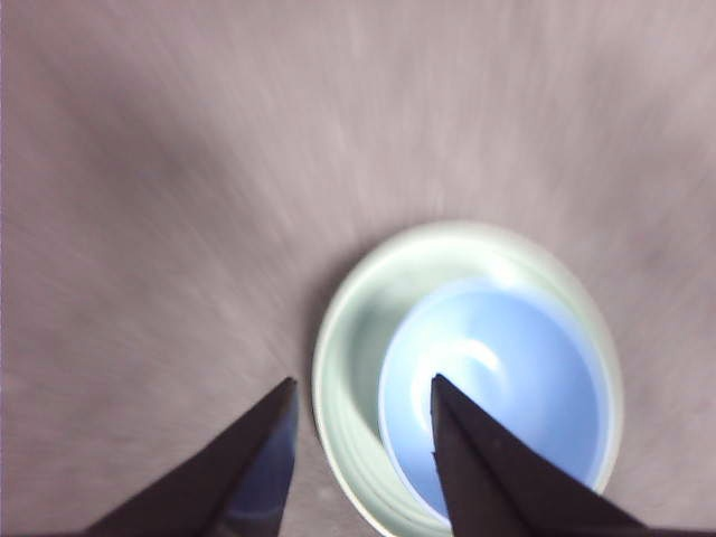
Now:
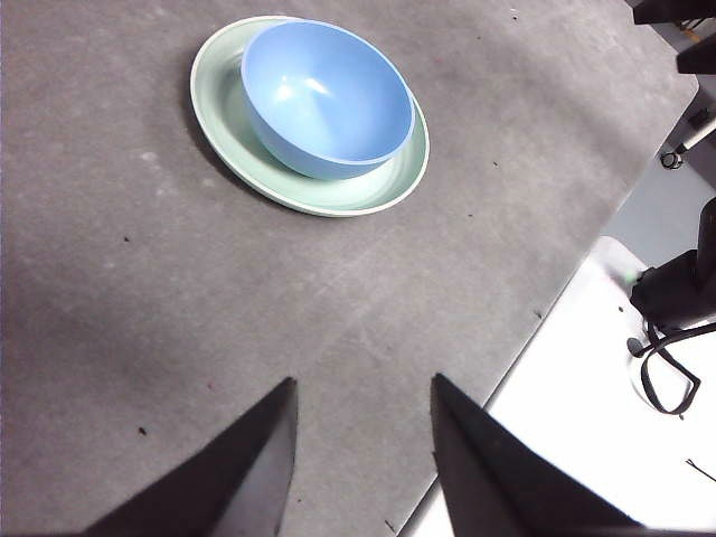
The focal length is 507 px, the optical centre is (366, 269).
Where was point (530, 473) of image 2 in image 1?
on the gripper
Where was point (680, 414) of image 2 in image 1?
out of view
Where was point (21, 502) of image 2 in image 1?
out of view
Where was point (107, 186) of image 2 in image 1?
hidden
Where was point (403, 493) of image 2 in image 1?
out of view
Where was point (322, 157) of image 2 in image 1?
hidden
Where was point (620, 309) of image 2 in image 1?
out of view
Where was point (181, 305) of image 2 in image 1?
out of view
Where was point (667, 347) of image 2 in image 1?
out of view
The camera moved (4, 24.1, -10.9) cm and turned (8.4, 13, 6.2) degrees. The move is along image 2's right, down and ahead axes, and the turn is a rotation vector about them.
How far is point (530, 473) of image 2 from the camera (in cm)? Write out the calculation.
In image 1: it moves with the camera, so can't triangulate
Depth by eye ≈ 7.8 cm
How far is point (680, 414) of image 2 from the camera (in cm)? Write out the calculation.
In image 1: out of view, so can't triangulate
Depth by eye ≈ 45.7 cm
